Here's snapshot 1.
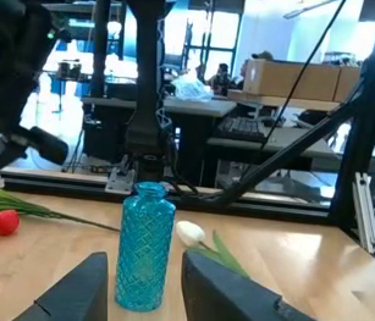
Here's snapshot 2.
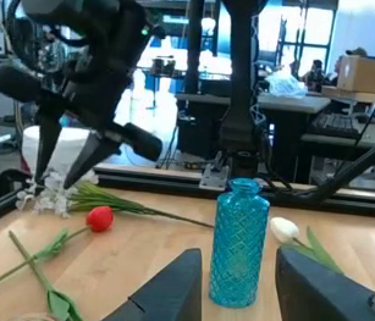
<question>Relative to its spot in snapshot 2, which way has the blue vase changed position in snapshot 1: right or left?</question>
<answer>Left</answer>
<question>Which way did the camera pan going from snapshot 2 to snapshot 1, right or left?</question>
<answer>Right</answer>
